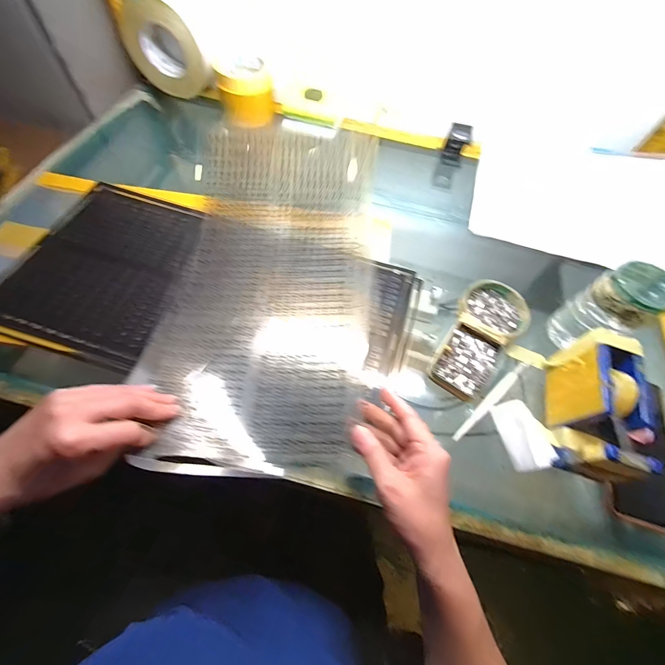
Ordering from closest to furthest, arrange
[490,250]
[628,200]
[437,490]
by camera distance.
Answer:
[437,490], [628,200], [490,250]

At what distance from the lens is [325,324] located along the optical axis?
0.388 meters

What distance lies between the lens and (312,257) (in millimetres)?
438

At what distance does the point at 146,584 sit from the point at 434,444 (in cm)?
38.5

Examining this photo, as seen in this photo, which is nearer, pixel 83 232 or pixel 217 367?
pixel 217 367

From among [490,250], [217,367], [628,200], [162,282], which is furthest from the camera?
[490,250]

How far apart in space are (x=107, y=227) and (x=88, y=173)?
0.254m

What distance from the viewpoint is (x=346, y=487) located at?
326 millimetres

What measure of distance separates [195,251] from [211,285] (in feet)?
0.219

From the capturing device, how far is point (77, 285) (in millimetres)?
421

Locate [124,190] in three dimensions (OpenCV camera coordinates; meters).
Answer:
(-0.333, -0.227, 0.515)

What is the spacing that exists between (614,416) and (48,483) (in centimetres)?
47.5

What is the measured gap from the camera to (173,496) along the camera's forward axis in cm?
40.9

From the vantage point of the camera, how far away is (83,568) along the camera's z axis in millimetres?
342

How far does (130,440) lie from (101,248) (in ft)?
1.032

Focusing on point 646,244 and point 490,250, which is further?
point 490,250

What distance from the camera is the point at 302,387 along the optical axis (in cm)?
35.4

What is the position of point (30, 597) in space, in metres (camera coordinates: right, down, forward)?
(-0.291, 0.255, 0.310)

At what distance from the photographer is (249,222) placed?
1.532ft

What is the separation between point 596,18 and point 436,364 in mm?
647

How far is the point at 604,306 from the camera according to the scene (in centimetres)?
34.5

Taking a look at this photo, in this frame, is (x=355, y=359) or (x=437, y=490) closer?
(x=437, y=490)

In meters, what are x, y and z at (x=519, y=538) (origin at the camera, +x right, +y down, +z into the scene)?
(0.184, 0.202, 0.316)
